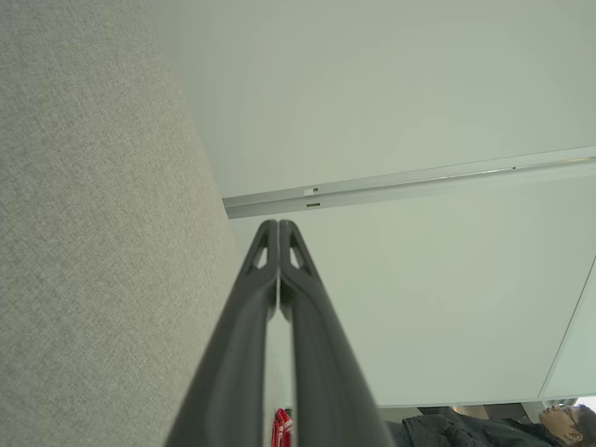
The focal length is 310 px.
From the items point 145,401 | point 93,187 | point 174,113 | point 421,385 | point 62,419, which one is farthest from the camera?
point 421,385

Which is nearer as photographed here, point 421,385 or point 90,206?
point 90,206

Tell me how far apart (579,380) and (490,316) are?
0.588 metres

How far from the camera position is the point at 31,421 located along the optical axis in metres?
0.133

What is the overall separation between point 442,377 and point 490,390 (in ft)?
0.728

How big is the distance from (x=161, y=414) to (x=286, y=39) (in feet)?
2.081

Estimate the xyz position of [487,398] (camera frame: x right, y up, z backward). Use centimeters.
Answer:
(74.5, -68.5, -125.0)

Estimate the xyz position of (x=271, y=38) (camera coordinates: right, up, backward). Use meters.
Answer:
(-0.049, 0.372, -0.580)

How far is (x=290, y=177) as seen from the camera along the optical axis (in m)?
0.755

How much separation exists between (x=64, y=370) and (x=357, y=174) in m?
0.690

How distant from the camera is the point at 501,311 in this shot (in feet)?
3.280

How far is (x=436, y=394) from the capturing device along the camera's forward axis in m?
1.252

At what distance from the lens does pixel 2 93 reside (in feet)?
0.418

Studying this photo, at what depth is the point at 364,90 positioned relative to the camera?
63.8 centimetres

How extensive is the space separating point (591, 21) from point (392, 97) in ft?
1.219

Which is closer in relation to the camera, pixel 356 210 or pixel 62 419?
pixel 62 419

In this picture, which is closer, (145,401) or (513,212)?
(145,401)

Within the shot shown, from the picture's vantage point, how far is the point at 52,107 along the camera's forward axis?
6.11 inches

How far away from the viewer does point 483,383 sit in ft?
3.971

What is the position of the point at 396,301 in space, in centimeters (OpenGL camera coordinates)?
(30.9, -24.0, -98.3)

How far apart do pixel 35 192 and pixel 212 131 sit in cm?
58.3

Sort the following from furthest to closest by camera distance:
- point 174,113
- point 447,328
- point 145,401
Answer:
point 447,328, point 174,113, point 145,401

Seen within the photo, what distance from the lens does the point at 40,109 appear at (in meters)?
0.148
